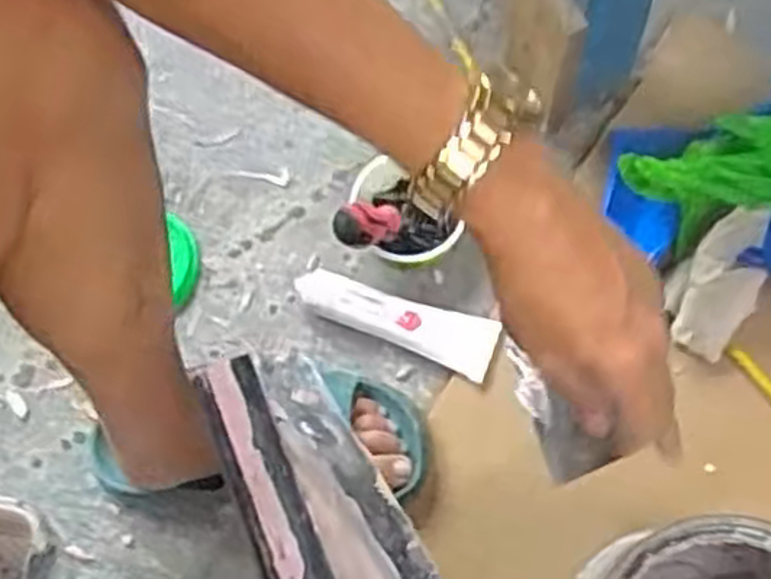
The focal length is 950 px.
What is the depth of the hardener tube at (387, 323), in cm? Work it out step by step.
Edges: (293, 286), (495, 353)
Actual span ≈ 17.5 cm
Apparent span = √((495 - 293)² + (353 - 286)²) = 213 px
Depth = focal length × actual span / apparent span = 950 × 17.5 / 213 = 78.1 cm
